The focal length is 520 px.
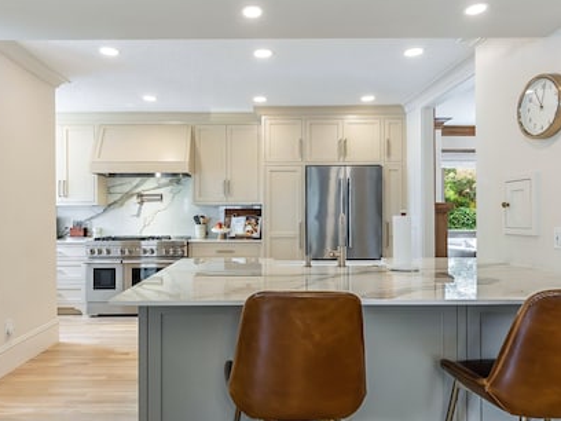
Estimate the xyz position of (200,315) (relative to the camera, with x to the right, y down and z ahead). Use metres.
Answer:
(-0.33, 0.43, 2.09)

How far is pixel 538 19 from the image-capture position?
2.55 meters

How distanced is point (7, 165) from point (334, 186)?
3.28 meters

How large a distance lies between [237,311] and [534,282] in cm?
124

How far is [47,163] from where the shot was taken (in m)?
4.34

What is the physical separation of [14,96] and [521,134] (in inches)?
135

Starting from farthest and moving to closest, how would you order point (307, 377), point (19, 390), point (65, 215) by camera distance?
point (65, 215), point (19, 390), point (307, 377)

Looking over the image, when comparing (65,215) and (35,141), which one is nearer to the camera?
(35,141)

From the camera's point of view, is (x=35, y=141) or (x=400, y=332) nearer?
(x=400, y=332)

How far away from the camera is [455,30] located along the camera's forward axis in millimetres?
2638

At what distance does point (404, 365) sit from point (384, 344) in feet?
0.40

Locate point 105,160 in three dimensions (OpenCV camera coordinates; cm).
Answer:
(-200, -57, 579)

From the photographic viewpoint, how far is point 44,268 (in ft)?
13.9

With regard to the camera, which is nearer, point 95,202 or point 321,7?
point 321,7

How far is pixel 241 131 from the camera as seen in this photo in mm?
6091

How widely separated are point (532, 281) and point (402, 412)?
0.79 meters

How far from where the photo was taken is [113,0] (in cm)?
216

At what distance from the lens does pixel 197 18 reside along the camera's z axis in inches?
94.4

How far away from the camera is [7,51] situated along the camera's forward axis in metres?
3.52

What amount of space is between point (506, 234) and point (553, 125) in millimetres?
746

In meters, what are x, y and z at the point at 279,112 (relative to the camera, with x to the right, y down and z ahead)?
(-0.02, -1.08, 5.75)

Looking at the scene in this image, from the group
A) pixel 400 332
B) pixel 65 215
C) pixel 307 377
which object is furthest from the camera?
pixel 65 215

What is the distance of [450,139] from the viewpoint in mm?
8737
